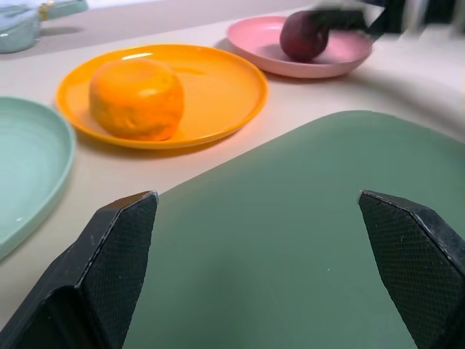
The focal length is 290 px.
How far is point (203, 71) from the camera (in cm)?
34.4
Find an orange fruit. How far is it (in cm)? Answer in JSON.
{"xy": [135, 97], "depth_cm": 20.8}
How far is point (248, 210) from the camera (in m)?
0.19
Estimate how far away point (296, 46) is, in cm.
34.4
